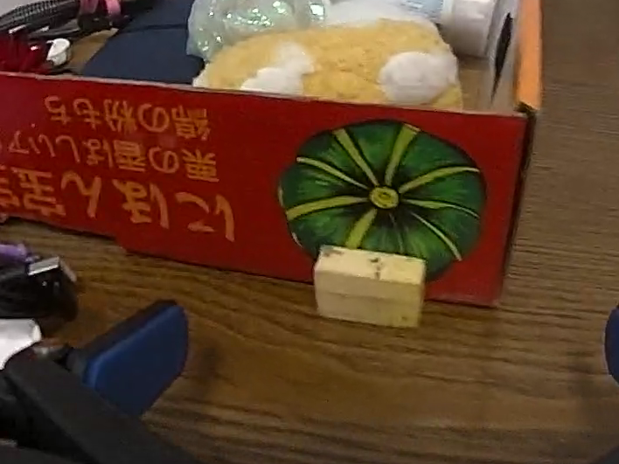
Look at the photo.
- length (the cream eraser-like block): 3.3 cm
